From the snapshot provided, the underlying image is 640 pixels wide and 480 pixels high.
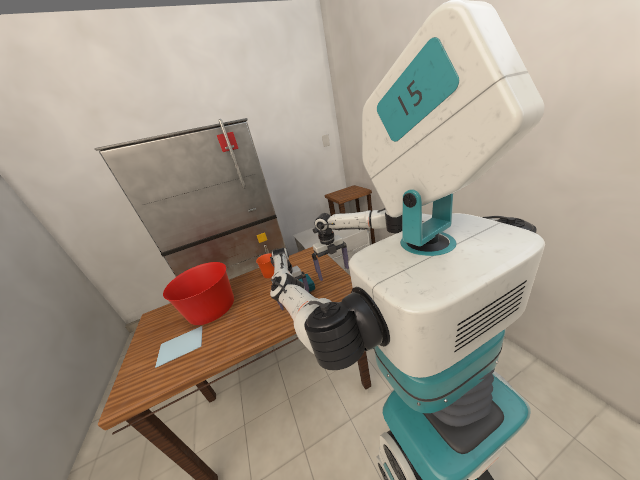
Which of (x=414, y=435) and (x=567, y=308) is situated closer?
(x=414, y=435)

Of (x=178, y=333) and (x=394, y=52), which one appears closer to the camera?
(x=178, y=333)

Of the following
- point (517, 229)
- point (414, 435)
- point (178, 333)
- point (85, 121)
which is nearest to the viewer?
point (517, 229)

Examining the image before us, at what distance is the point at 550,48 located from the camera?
916mm

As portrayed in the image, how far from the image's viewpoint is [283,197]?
102.72 inches

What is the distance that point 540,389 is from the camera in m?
1.279

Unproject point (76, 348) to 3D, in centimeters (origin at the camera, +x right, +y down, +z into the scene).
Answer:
(-187.2, 83.4, 172.9)

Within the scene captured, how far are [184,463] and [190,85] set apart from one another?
8.398 ft

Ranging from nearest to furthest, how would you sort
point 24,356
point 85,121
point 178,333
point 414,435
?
point 414,435, point 178,333, point 24,356, point 85,121

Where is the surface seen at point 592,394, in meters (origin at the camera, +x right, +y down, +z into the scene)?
(1.472, 0.835, 1.215)

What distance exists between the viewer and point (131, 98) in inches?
71.20

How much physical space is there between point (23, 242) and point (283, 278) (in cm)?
228.0

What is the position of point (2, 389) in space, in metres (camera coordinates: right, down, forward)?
(-1.718, 0.809, 1.217)

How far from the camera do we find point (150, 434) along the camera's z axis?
0.898 m

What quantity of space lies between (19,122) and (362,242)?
2755 millimetres

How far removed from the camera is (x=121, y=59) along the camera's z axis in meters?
1.712

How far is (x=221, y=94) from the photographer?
6.680 feet

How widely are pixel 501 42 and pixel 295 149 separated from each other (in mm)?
2395

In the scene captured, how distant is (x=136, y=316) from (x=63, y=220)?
3.698ft

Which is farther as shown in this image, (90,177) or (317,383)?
(90,177)

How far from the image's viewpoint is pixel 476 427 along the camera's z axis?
517mm

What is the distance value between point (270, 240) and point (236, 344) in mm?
775

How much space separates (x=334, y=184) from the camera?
2818 millimetres
